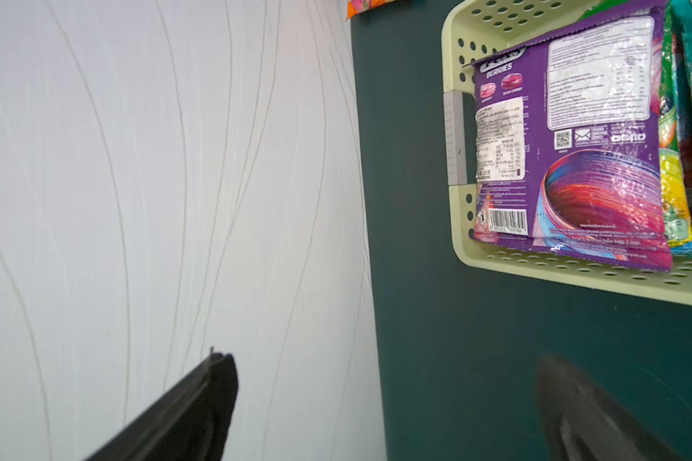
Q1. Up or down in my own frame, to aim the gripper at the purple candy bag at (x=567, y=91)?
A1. up

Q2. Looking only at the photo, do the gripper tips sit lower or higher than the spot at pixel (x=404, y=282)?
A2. lower

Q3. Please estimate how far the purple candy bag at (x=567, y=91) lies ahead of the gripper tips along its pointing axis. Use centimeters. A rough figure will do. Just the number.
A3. 16

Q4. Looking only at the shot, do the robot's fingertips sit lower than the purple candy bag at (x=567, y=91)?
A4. yes

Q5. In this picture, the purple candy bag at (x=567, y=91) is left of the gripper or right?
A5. right

